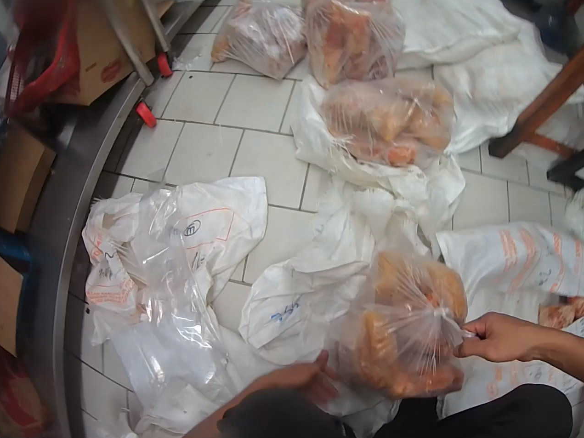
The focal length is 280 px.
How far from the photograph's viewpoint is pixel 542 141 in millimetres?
576

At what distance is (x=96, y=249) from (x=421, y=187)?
0.779 meters

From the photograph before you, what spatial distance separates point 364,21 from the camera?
0.565 meters

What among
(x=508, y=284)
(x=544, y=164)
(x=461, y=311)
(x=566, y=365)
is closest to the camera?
(x=566, y=365)

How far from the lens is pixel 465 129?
26.62 inches

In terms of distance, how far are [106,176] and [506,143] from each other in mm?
1240

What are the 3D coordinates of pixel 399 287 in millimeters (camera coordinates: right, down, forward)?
(177, 118, 442)

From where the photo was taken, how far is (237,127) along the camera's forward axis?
77.9 cm

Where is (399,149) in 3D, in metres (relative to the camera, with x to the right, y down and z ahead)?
(0.220, -0.143, 0.539)

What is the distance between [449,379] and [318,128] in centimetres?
59.8

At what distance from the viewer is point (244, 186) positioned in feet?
2.288

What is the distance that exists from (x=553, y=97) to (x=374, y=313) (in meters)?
0.659

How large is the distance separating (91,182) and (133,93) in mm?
271

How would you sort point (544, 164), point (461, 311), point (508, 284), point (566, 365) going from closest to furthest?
point (566, 365) → point (461, 311) → point (508, 284) → point (544, 164)

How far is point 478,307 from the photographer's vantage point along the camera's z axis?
0.545 m

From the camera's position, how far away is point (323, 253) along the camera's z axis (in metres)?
0.634

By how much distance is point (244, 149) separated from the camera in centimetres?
76.1

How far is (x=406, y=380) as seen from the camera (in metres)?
0.366

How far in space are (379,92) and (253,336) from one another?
24.32 inches

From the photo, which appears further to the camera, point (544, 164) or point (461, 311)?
point (544, 164)

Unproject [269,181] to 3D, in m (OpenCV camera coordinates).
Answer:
(-0.060, -0.096, 0.735)

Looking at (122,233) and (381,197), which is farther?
(122,233)

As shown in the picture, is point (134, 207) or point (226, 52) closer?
point (134, 207)
